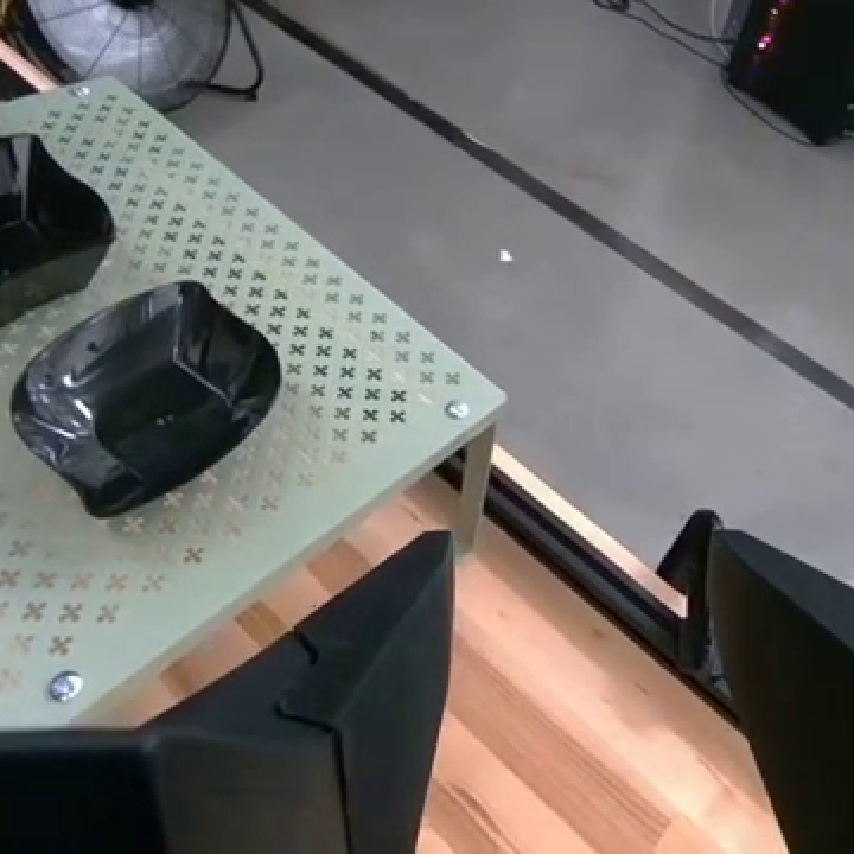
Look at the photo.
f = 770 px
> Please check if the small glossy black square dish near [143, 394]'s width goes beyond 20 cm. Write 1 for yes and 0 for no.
0
